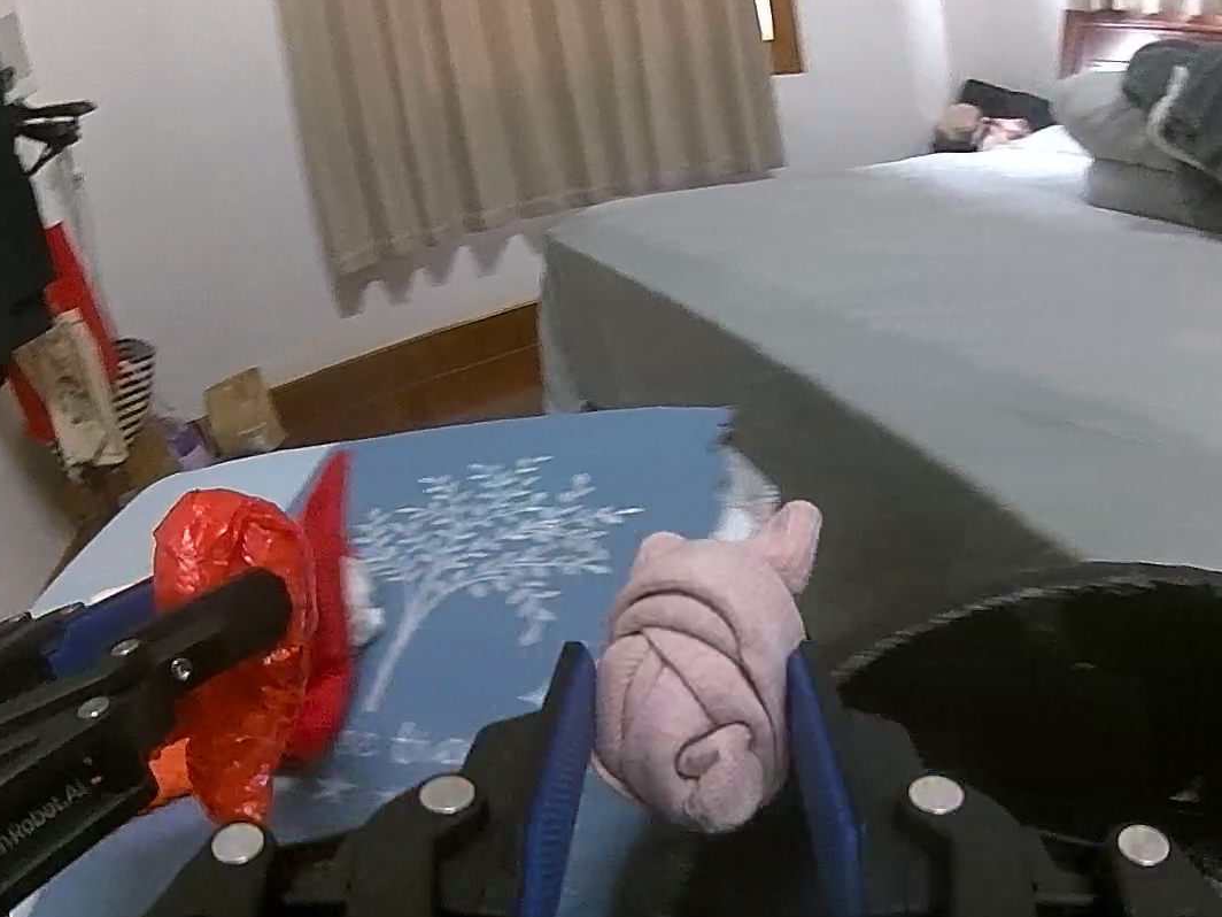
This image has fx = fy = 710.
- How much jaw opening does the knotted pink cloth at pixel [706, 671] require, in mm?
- about 30 mm
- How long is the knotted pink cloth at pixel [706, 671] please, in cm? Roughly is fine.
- about 5 cm
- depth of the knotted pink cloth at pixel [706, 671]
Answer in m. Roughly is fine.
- about 0.11 m
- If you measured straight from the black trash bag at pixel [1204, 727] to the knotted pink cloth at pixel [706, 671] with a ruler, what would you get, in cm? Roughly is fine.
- about 26 cm
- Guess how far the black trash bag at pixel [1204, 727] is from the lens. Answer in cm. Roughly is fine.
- about 23 cm
